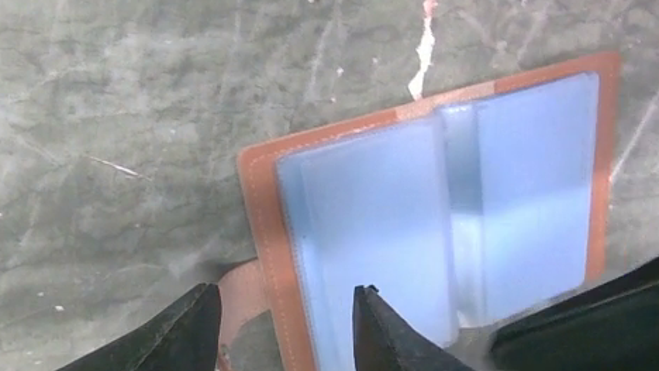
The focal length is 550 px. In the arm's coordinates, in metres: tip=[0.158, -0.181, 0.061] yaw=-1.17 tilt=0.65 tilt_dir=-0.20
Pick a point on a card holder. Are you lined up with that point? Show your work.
Card holder: at (435, 215)
Going straight down, the gripper lands at: (253, 237)
Error right in the image ≈ 0.074 m
Error up in the image ≈ 0.000 m
Image right, in the arm's axes = (cos(yaw), sin(yaw)) = (cos(-1.17), sin(-1.17)) = (0.390, -0.921)
Image up, in the arm's axes = (-sin(yaw), cos(yaw)) = (0.921, 0.390)
Move = error right × image right + error up × image up = 0.074 × (0.390, -0.921) + 0.000 × (0.921, 0.390) = (0.029, -0.068) m
Target = tip + move = (0.158, -0.181) + (0.029, -0.068) = (0.187, -0.249) m
Length of the move = √(0.029² + (-0.068)²) = 0.074 m
Lined up (within 0.02 m)? 0.074 ≥ 0.02, so no
